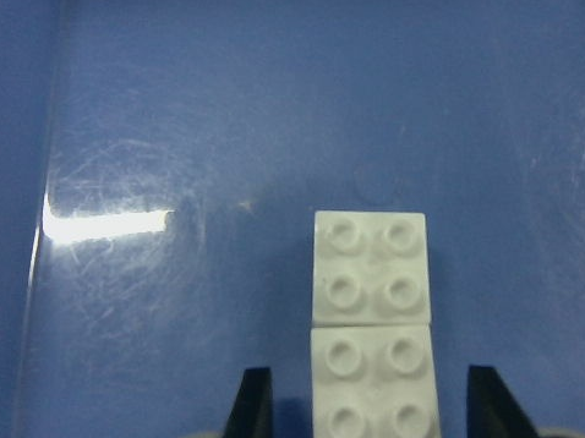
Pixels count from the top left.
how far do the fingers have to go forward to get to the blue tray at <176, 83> 5.4 cm
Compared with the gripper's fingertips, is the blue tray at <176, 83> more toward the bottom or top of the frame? top
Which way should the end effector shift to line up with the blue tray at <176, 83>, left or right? left
